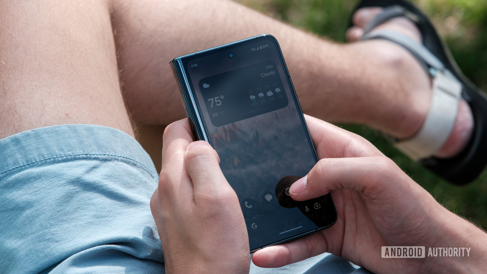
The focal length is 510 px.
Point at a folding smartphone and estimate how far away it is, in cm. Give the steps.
Location: (254, 135)
Endpoints: (218, 47), (296, 237)
Apparent size = sqrt((296 - 218)^2 + (237 - 47)^2) = 205 px
Actual size: about 14.9 cm
Depth = focal length * actual size / apparent size = 510 * 14.9 / 205 = 37.1 cm
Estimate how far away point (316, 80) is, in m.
0.553
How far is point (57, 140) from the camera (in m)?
0.347
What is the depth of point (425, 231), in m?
0.342
